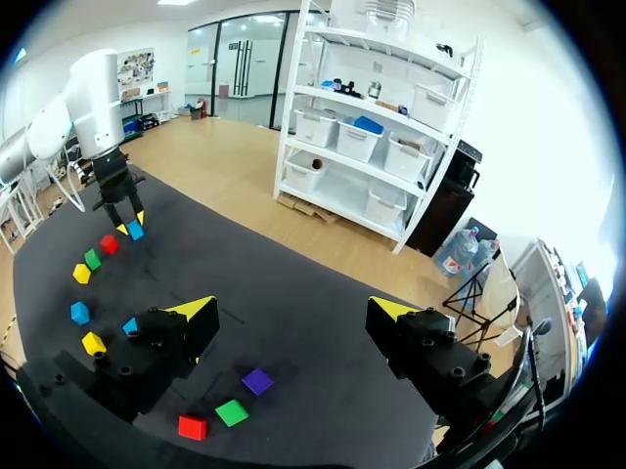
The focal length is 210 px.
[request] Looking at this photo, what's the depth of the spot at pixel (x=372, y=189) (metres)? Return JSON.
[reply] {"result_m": 1.45}
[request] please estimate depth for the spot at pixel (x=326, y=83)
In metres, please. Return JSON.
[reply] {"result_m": 1.25}
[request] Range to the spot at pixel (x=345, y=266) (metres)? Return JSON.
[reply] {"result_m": 1.36}
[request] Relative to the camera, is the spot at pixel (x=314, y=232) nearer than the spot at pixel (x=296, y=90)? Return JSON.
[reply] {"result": false}
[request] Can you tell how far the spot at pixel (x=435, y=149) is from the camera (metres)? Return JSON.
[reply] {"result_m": 1.27}
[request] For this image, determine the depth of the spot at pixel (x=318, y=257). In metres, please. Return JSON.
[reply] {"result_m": 1.38}
